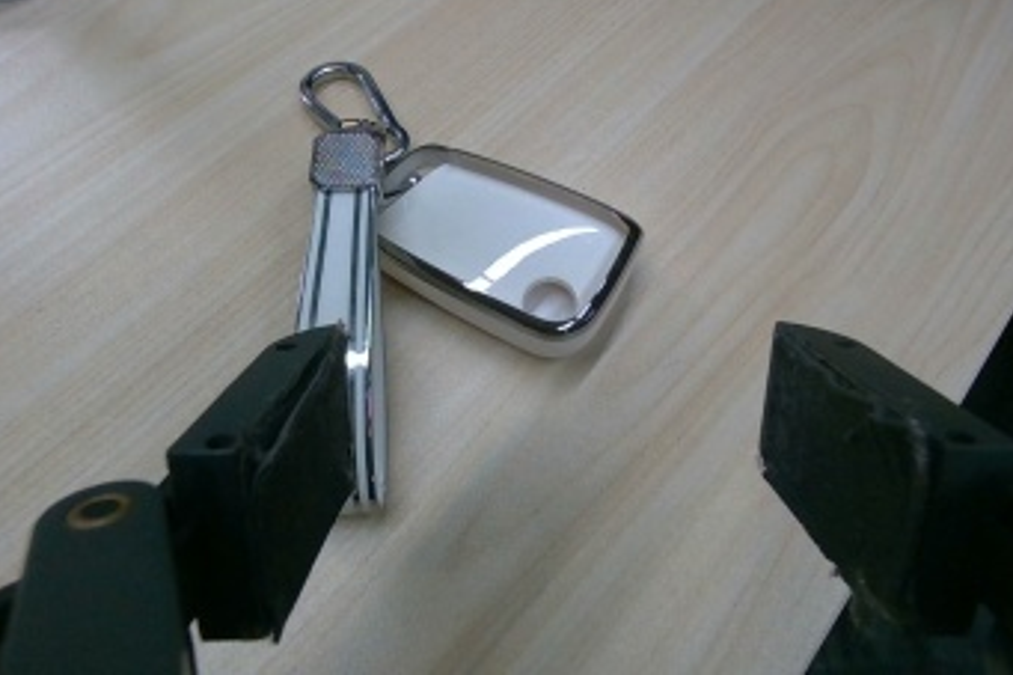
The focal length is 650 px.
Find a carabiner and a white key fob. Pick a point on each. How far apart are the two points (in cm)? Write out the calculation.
Carabiner: pixel (334, 72), depth ≈ 19.6 cm
White key fob: pixel (500, 245), depth ≈ 15.5 cm
Offset in the image plane ≈ 7.7 cm
Depth offset = 19.6 − 15.5 = 4.1 cm
Total distance = √(offset in the image plane² + depth offset²) = √(7.7² + 4.1²) = 8.7 cm
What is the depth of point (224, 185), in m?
0.177
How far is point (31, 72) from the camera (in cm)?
19.6
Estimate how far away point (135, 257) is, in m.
0.167
